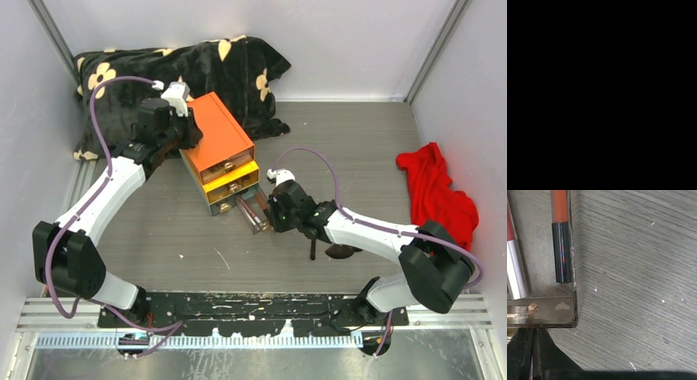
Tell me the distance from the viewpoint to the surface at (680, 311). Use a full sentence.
The range from the camera to the surface at (680, 311) is 0.195 m.
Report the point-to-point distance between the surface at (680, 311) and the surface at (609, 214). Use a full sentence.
The surface at (609, 214) lies at a distance from the surface at (680, 311) of about 0.080 m.
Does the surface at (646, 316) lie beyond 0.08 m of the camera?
Yes.
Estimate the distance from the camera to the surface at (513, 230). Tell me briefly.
The depth of the surface at (513, 230) is 0.174 m.
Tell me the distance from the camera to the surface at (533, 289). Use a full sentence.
The image puts the surface at (533, 289) at a depth of 0.191 m.
